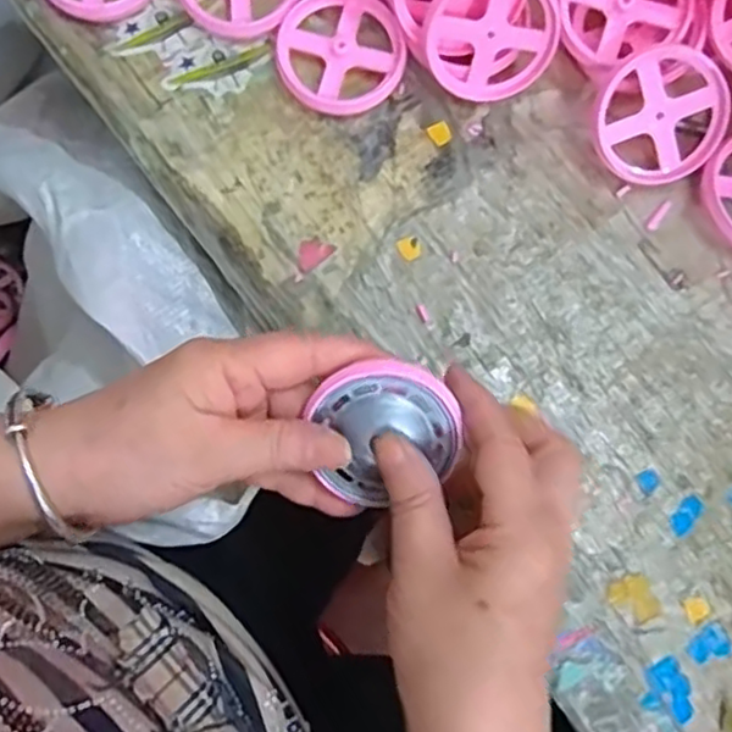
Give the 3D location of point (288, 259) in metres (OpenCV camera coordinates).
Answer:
(-0.038, -0.052, 0.375)

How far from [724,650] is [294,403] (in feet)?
0.742

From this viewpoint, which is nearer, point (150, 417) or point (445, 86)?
point (150, 417)

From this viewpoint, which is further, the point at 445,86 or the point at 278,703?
the point at 445,86

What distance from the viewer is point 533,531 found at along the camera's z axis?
0.907 feet

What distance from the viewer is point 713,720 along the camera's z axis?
0.352 metres

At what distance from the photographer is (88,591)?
30.3 centimetres

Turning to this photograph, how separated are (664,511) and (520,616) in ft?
0.448

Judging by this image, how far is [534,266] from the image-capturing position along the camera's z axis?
0.383 metres

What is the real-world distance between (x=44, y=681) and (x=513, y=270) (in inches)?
10.49

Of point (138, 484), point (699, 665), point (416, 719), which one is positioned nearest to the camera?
point (416, 719)

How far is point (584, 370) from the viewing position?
1.231 feet

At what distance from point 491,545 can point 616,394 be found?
13.8cm

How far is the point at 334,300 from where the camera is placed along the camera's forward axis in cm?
37.5

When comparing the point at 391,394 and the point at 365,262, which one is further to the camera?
the point at 365,262

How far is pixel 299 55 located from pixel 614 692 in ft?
1.113

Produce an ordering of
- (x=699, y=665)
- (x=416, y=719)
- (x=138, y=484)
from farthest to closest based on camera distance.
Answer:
(x=699, y=665) → (x=138, y=484) → (x=416, y=719)

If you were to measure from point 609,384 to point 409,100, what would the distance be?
0.175 m

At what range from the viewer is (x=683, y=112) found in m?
0.377

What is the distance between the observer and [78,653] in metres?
0.251

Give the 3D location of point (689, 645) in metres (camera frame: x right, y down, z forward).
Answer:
(0.147, 0.127, 0.357)

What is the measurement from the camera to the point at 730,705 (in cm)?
35.3

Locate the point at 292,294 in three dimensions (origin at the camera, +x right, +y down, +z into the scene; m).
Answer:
(-0.036, -0.035, 0.376)
